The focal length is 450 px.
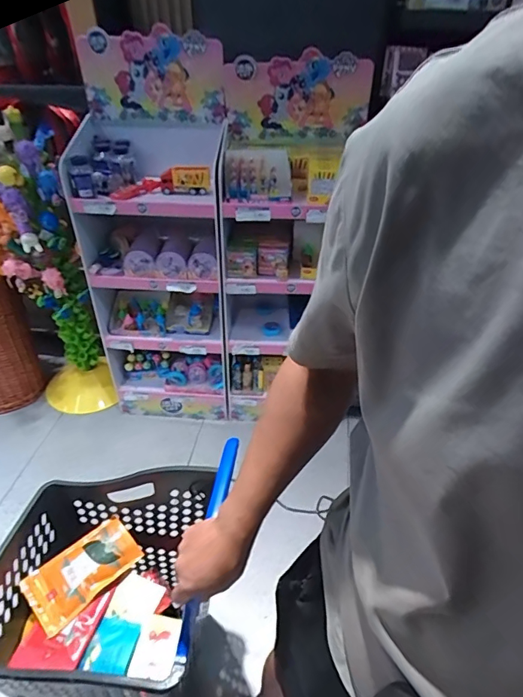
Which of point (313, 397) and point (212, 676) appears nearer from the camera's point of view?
point (313, 397)

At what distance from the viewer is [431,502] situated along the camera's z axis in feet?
0.853

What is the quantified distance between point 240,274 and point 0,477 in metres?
1.107

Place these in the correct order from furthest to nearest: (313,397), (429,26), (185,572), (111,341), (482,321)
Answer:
(111,341), (429,26), (185,572), (313,397), (482,321)

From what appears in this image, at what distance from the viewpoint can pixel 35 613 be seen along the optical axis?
3.043ft

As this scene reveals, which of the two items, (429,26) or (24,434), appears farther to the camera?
(24,434)

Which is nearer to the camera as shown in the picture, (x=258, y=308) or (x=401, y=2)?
(x=401, y=2)

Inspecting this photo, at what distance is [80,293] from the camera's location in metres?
1.643

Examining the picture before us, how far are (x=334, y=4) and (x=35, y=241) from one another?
3.397 feet

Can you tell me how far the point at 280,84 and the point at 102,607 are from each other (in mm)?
1361

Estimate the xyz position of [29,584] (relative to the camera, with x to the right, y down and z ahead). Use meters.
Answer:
(-0.497, 0.506, 0.952)

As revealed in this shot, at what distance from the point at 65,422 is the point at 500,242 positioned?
1.796 metres

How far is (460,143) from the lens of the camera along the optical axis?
220mm

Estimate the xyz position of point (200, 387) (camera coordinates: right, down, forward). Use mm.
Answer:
(-248, 158, 1798)

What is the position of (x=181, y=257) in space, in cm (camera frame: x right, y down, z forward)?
(-25.6, -29.2, 142.6)

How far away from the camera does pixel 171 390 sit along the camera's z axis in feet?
5.836

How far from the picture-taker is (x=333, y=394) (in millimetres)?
484

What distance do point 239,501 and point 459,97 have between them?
0.449 m

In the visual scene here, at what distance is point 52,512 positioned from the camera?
3.363ft

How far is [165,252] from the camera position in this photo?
1398 mm

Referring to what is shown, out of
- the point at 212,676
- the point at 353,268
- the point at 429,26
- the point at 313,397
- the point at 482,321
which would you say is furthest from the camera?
the point at 212,676

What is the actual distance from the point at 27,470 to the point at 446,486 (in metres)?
1.596

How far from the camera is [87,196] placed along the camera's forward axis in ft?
4.158
